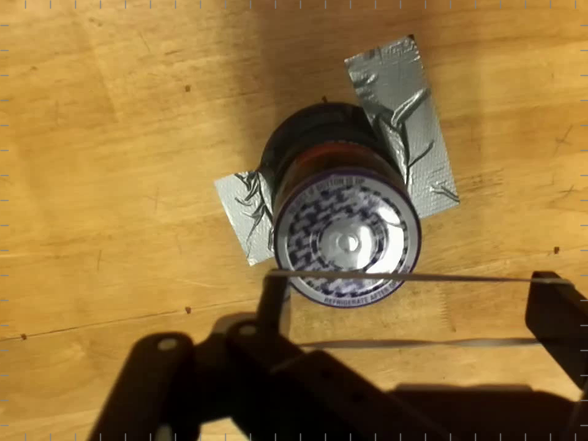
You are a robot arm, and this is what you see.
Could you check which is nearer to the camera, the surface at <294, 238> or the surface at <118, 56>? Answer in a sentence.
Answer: That's the surface at <294, 238>.
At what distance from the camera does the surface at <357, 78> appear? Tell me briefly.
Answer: Depth: 0.308 m.
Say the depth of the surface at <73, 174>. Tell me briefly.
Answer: About 0.337 m.
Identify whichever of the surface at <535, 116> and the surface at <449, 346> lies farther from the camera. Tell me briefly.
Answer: The surface at <449, 346>, I'd say.
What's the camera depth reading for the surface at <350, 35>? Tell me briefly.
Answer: Around 0.300 m.
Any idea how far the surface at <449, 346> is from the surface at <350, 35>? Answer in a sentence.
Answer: It comes to 0.261 m.
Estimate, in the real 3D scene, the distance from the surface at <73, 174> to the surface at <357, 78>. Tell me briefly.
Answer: Approximately 0.214 m.
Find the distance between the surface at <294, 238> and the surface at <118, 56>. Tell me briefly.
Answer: Estimated: 0.203 m.
